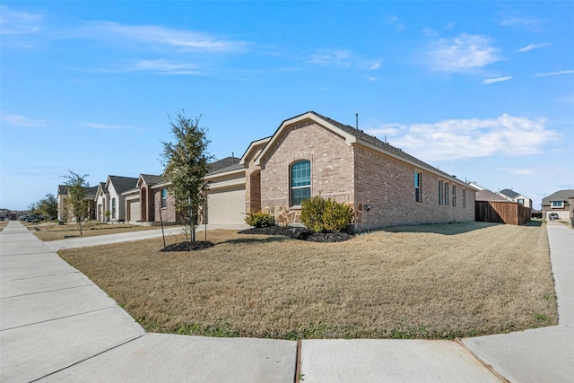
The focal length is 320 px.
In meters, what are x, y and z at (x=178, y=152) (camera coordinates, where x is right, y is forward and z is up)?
(-3.55, 10.42, 1.29)

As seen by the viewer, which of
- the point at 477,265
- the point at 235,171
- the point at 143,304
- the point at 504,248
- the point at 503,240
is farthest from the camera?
the point at 235,171

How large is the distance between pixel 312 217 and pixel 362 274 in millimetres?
5716

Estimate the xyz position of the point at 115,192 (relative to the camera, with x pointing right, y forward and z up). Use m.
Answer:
(-18.98, 35.34, -0.10)

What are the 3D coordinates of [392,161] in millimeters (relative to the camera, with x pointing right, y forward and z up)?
(4952, 15031, 1433)

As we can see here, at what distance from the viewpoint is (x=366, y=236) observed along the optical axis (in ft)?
36.3

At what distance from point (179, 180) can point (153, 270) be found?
12.0 feet

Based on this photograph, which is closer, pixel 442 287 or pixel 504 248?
pixel 442 287

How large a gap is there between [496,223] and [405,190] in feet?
51.3

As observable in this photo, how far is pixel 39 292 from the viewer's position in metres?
5.96

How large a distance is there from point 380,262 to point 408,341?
3.79 metres

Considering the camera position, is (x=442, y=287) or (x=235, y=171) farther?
(x=235, y=171)

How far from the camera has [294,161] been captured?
14.4m

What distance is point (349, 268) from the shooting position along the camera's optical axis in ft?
22.2

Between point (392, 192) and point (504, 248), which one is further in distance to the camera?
point (392, 192)

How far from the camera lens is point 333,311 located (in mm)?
4410

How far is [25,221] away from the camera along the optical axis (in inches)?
2114

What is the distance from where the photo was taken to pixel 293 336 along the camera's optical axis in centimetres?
376

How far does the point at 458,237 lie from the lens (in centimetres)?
1257

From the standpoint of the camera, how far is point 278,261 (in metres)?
7.62

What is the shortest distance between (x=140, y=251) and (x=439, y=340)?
929cm

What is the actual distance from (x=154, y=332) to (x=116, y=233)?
54.7 feet

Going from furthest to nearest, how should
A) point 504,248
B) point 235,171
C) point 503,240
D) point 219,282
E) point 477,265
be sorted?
1. point 235,171
2. point 503,240
3. point 504,248
4. point 477,265
5. point 219,282
